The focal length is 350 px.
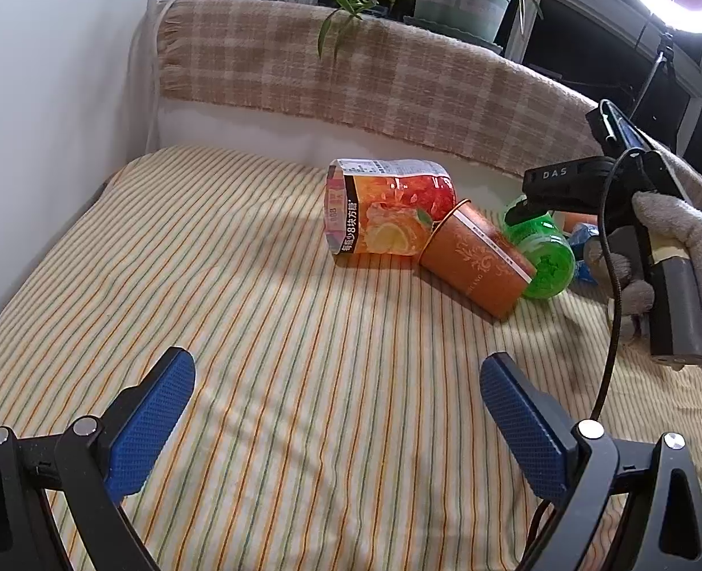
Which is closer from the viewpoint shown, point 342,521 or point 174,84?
point 342,521

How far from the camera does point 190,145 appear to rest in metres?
0.394

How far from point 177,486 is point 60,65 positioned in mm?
361

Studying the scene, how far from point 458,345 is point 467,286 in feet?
0.155

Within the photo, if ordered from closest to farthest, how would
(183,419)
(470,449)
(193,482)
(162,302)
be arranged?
1. (193,482)
2. (183,419)
3. (470,449)
4. (162,302)

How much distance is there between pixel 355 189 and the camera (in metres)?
0.248

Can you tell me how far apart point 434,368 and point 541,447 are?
0.161 m

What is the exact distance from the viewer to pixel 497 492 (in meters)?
0.169

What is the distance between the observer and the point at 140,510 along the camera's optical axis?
121 mm

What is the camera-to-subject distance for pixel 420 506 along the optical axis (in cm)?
15.8

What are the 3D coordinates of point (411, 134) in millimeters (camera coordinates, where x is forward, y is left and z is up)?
(366, -70, 168)

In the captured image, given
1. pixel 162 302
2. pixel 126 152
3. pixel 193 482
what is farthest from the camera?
pixel 126 152

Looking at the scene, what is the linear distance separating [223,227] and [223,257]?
0.041 m

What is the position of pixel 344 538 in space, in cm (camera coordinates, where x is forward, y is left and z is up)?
(14.0, 0.1, -12.4)

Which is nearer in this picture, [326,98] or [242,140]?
[326,98]

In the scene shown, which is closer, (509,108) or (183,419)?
(183,419)

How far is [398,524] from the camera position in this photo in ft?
0.490

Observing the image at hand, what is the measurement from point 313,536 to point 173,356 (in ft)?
0.373

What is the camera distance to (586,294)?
345mm

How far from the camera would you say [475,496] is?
0.166 m

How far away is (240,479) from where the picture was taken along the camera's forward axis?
15.0 cm

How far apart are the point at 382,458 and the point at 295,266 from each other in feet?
0.520

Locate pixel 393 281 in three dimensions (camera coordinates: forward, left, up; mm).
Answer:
(288, -35, 3)
